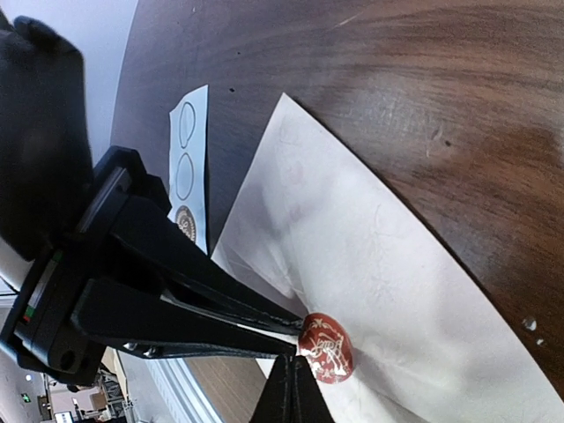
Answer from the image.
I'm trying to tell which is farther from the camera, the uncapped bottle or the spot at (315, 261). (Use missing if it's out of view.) missing
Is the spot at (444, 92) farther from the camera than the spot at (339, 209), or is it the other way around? the spot at (339, 209)
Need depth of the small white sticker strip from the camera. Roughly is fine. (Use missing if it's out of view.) 19 cm
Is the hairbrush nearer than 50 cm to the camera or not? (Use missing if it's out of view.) missing
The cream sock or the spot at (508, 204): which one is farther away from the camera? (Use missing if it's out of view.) missing
